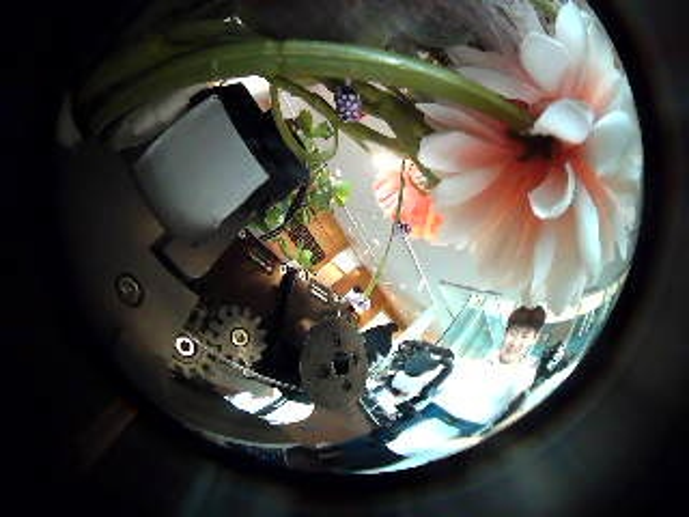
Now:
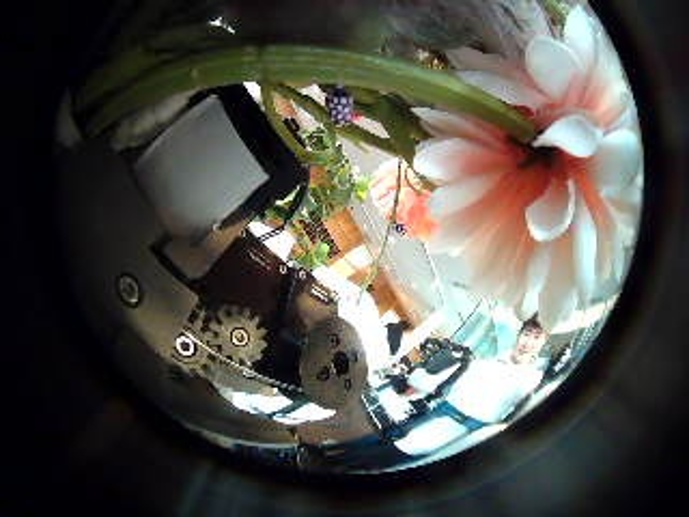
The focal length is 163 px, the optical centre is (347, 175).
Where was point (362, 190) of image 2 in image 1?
[343, 194]
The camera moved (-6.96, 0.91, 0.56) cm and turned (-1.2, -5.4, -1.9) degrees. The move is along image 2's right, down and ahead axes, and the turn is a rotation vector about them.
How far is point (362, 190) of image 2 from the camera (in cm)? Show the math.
Match in image 1: (343, 194)
Lens distortion: small
Without the rotation = (343, 194) rotated by (1.2, 5.4, 1.9) degrees = (358, 191)
Parallax in x = 358 - 362 = -4 px, too small to triangulate
Estimated depth ≈ 212.7 cm
